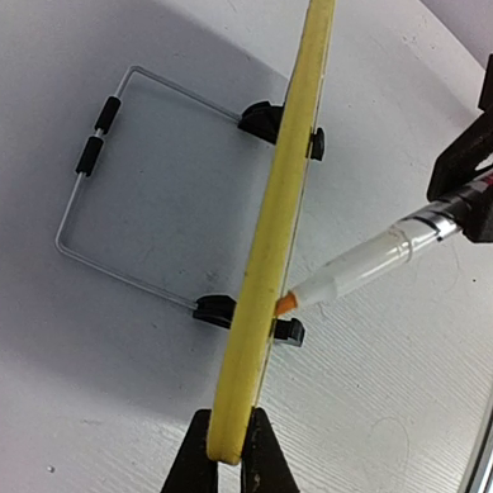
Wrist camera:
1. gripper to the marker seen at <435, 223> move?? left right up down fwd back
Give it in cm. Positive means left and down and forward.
-4.7, -4.3, +2.1
